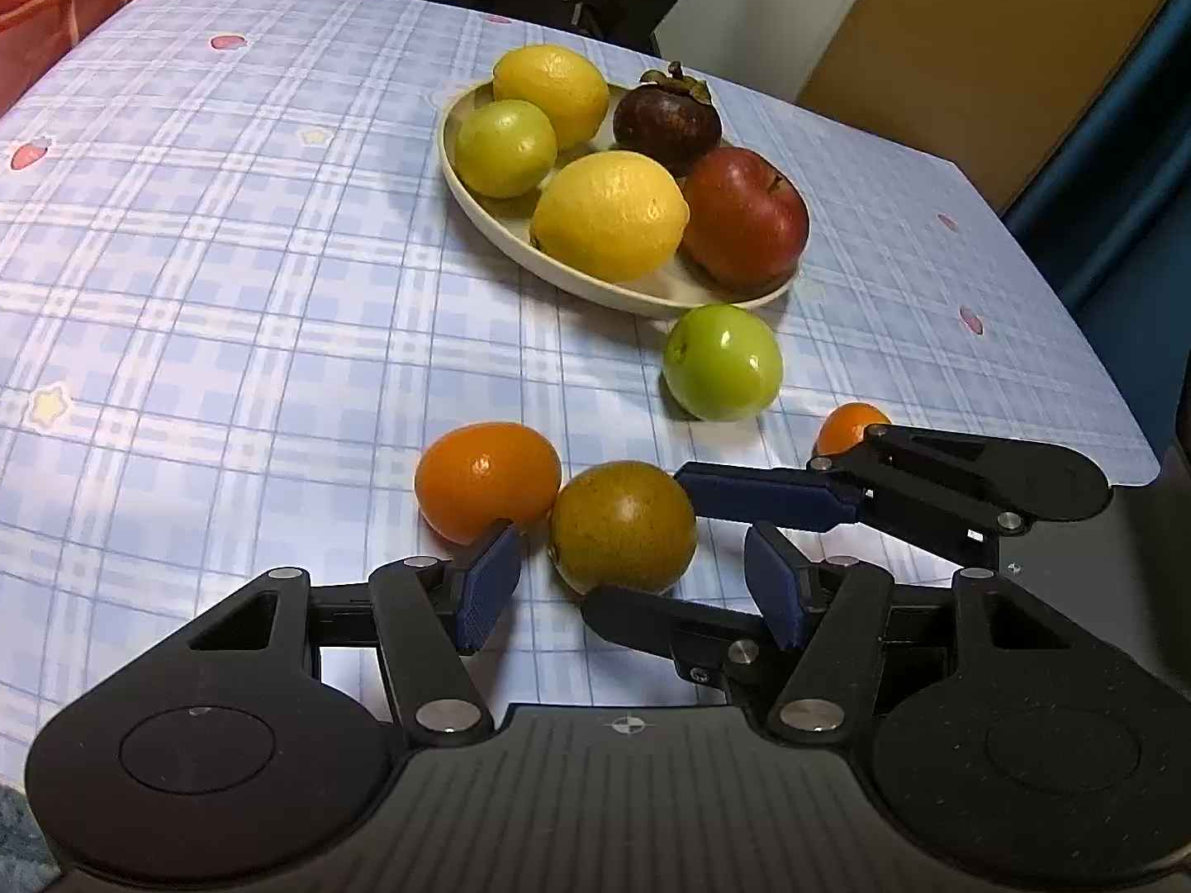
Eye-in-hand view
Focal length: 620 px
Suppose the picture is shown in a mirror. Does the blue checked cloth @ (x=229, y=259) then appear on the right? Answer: yes
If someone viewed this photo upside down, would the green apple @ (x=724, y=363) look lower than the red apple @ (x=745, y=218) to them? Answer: no
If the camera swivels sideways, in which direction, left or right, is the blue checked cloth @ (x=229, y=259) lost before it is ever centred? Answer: right
